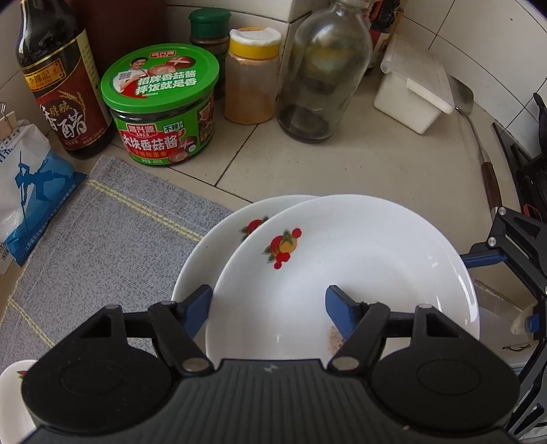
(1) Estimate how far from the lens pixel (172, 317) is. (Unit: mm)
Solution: roughly 85 mm
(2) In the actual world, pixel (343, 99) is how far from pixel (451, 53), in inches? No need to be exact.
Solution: roughly 21 in
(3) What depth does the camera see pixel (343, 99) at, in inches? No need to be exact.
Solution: roughly 8 in
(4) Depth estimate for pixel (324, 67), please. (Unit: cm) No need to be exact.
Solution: roughly 18 cm
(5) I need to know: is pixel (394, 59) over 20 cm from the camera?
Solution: yes
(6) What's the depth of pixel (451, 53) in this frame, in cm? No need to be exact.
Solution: roughly 40 cm
